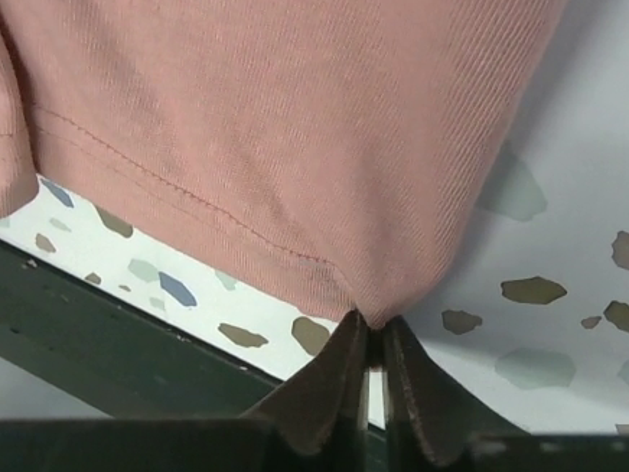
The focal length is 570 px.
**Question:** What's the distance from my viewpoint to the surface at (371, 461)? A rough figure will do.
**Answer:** Approximately 0.21m.

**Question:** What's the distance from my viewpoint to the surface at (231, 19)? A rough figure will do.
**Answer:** Approximately 0.11m.

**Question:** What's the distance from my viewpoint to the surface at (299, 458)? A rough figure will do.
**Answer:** Approximately 0.04m.

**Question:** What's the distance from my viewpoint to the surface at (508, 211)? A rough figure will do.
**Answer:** Approximately 0.11m.

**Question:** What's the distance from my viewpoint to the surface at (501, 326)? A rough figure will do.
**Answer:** Approximately 0.13m.

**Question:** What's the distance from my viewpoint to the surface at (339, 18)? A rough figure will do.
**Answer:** Approximately 0.10m.

